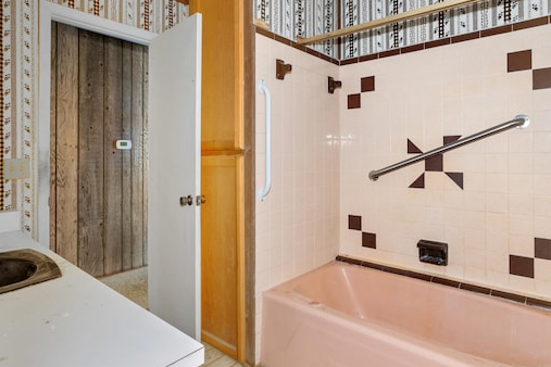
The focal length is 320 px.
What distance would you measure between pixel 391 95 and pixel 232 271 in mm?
1457

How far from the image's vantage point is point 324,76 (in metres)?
2.13

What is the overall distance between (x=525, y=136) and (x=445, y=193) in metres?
0.49

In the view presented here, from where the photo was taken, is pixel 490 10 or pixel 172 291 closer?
pixel 490 10

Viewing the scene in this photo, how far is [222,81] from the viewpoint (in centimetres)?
187

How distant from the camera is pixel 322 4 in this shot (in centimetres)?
212

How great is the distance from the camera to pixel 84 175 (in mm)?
2800

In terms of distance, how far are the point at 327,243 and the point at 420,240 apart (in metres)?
0.60

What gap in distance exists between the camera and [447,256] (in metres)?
1.82

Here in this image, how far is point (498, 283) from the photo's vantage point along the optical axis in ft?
5.49

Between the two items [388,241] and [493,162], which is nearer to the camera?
[493,162]

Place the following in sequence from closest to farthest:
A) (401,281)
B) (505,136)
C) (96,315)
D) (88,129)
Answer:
(96,315)
(505,136)
(401,281)
(88,129)

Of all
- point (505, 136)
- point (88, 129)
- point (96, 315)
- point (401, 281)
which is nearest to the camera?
point (96, 315)

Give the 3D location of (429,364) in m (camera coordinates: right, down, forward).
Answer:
(0.57, 0.66, 1.19)

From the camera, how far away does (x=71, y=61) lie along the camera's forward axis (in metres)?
2.67

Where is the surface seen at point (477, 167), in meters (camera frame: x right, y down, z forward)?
(1.11, -0.09, 1.71)

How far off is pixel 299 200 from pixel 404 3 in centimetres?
140

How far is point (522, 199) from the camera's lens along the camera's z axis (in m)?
1.58

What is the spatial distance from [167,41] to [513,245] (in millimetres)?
2253

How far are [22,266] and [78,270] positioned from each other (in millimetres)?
278

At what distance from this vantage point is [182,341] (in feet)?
2.21

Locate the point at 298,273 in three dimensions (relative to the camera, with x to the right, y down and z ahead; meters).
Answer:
(0.15, 0.55, 2.02)

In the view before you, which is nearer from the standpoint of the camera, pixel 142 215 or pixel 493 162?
pixel 493 162
